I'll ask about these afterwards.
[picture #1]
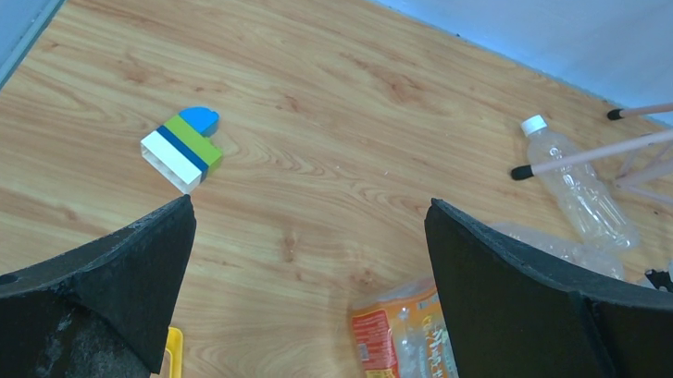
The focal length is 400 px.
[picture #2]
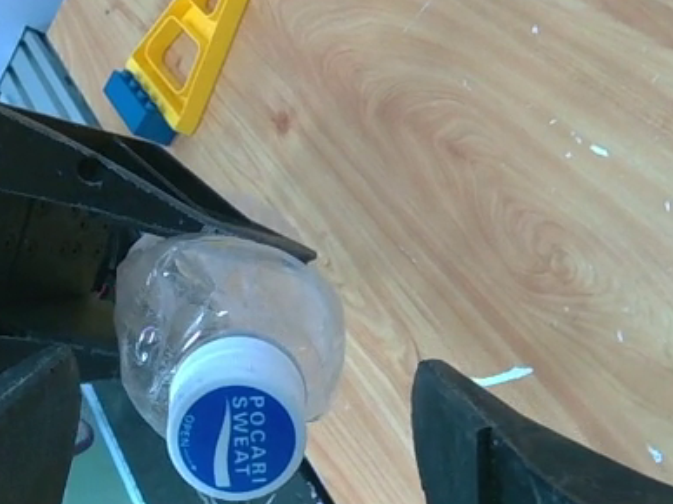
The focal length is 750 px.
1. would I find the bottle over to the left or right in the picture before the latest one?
Right
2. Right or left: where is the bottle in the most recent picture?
Left
